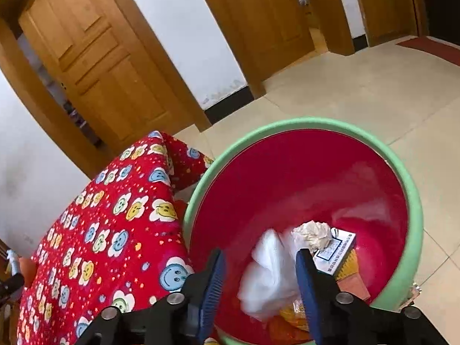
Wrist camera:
Give me the range from the camera to the small printed box. Reply in plain English. The depth is 36.4 cm.
How wide is the crumpled paper ball where the fingers would close on it? Reply in plain English. Around 5.6 cm across.
Okay, the crumpled paper ball versus the green-rimmed red bin: which one's closer to the camera? Reply in plain English. The green-rimmed red bin is closer.
